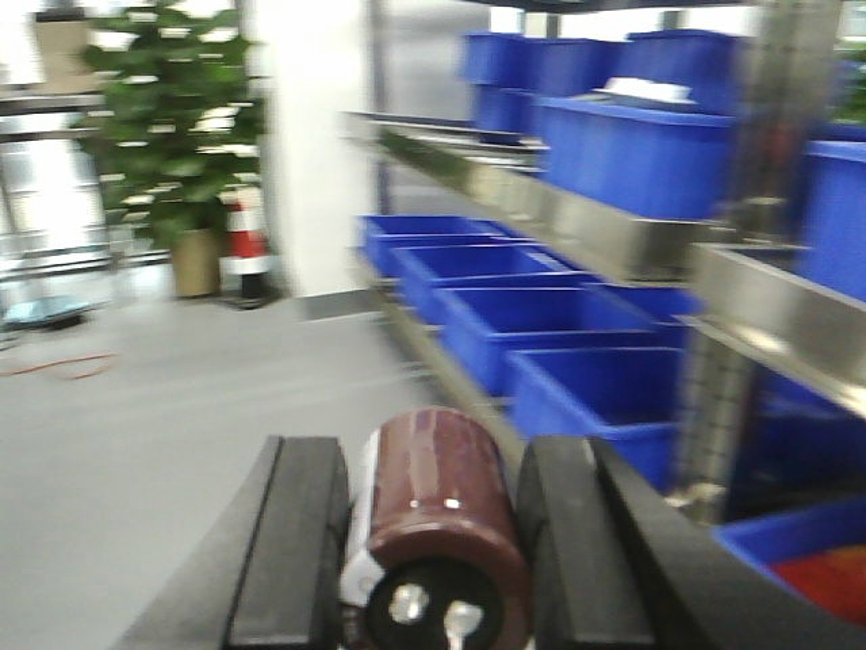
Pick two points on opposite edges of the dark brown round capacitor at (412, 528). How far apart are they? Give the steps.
True span ≈ 2.5 cm
Edges: (351, 528), (516, 528)
Span in the image = 516 − 351 = 165 px
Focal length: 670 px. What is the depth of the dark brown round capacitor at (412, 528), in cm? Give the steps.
Depth = focal length × true span ÷ span in the image = 670 × 2.5 ÷ 165 = 10.2 cm
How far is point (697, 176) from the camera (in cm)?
94.0
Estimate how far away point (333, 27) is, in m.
2.223
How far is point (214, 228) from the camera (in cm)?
262.1
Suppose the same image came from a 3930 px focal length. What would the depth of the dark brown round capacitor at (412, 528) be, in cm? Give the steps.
Depth = focal length × true span ÷ span in the image = 3930 × 2.5 ÷ 165 = 59.5 cm
